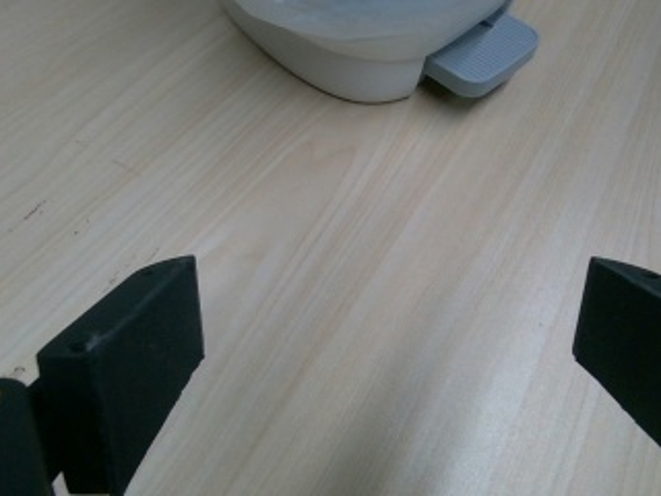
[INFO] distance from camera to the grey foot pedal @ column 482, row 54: 9.7 inches
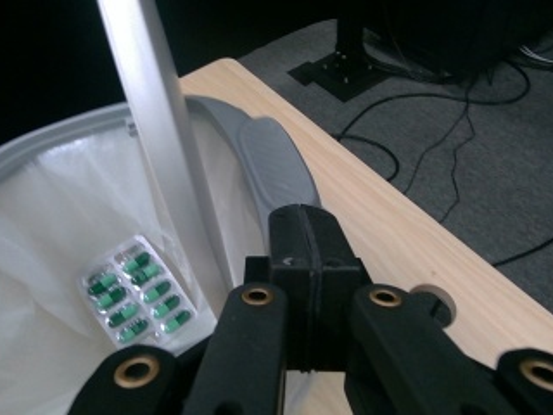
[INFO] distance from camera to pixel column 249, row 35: 54.2 inches
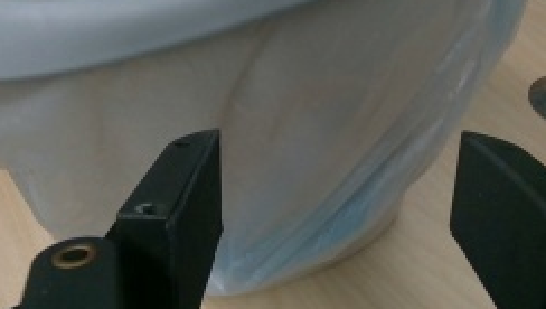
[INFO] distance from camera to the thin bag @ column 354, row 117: 6.1 inches
